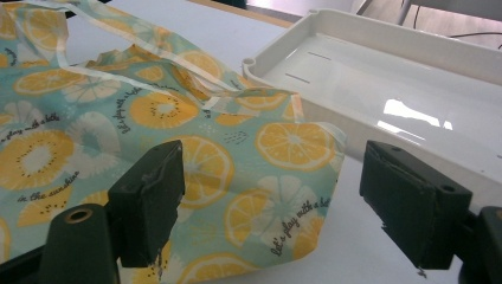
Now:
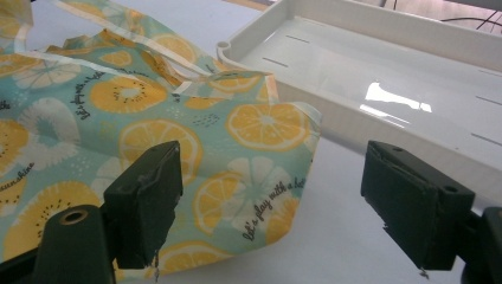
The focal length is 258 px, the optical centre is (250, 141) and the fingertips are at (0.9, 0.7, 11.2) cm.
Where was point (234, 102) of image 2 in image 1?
[262, 119]
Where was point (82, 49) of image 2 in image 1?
[118, 64]
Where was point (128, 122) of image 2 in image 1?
[165, 137]
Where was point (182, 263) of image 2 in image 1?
[212, 273]
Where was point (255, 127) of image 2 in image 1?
[282, 146]
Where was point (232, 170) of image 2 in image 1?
[262, 188]
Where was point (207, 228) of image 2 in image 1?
[237, 242]
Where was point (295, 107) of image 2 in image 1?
[321, 127]
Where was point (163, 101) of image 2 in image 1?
[196, 117]
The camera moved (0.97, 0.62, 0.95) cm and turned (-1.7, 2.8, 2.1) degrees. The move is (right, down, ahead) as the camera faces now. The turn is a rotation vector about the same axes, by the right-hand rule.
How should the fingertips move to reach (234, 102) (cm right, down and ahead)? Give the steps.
Same point in image 1: (262, 119)
Lens distortion: small
Corrected for the turn = (262, 119) rotated by (1.7, -2.8, -2.1) degrees = (248, 111)
Shift in x = 248 - 234 = 14 px
Pixels from centre = 248 - 250 = -2 px
Depth = (focal length * move right - pixels from centre * move ahead) / shift = (258 * 0.97 - (-2) * 0.95) / 14 = (250.26 - (-1.9)) / 14 = 252.16 / 14 = 18.0 cm
Right of the camera = (x - centre x) * depth / focal length = (234 - 250) * 18.0 / 258 = -1.1 cm
Down from the camera = (y - centre y) * depth / focal length = (102 - 141) * 18.0 / 258 = -2.7 cm
Offset = (right, down, depth) - fingertips = (-1.1, -2.7, 18.0) - (0.9, 0.7, 11.2) = (-2.0, -3.4, 6.8) cm
Would the fingertips close on that exact spot? no
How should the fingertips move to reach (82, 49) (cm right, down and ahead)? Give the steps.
Same point in image 1: (118, 64)
Lens distortion: small, but there's too little parallax to triangulate reliably
Depth by eye ≈ 22.5 cm
Right of the camera ≈ -14.8 cm
Down from the camera ≈ -8.2 cm
Offset = (right, down, depth) - fingertips = (-14.8, -8.2, 22.5) - (0.9, 0.7, 11.2) = (-15.7, -8.9, 11.3) cm
Would the fingertips close on that exact spot? no
